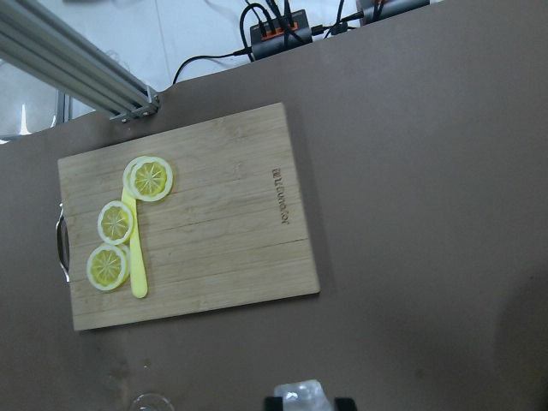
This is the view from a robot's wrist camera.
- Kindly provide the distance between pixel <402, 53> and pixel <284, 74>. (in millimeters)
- 148 mm
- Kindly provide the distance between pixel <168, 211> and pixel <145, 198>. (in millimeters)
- 34 mm
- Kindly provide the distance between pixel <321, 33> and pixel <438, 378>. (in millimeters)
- 491 mm
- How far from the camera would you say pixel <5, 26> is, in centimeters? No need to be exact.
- 34 cm
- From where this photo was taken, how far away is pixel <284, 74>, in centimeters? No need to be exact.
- 52 cm
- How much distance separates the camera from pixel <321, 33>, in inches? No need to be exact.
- 24 in
